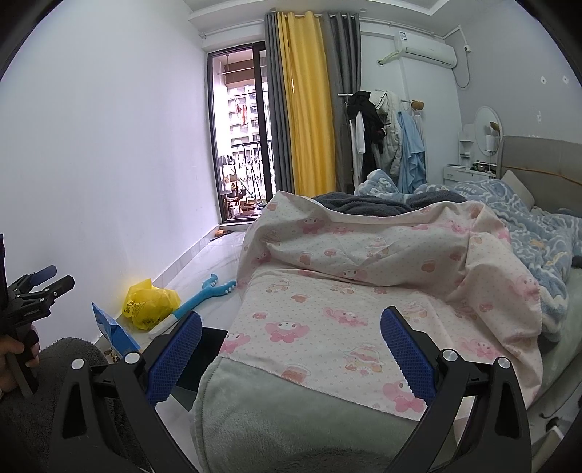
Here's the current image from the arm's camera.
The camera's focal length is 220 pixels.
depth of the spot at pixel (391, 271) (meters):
0.422
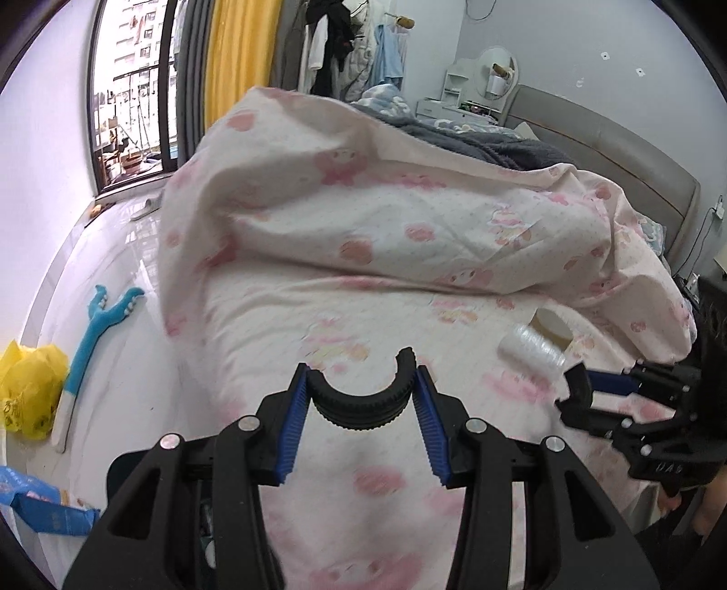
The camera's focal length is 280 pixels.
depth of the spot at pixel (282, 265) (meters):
0.283
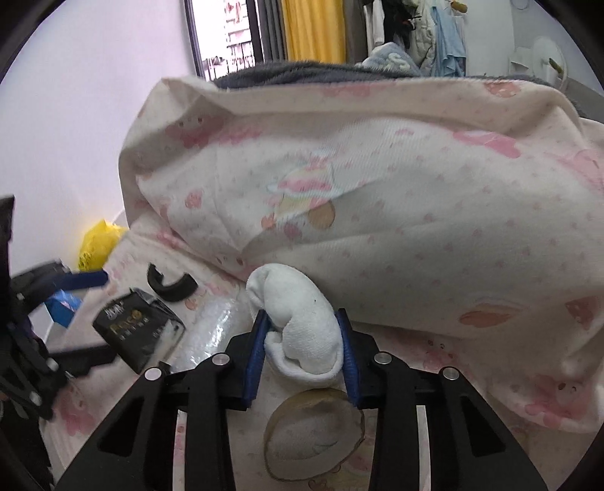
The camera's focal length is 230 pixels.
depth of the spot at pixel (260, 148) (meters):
0.156
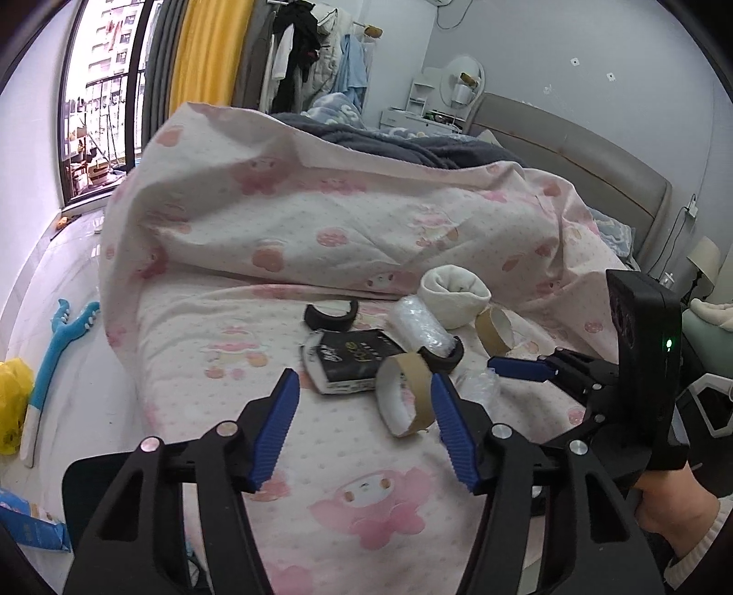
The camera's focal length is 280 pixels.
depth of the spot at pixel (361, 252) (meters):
0.267
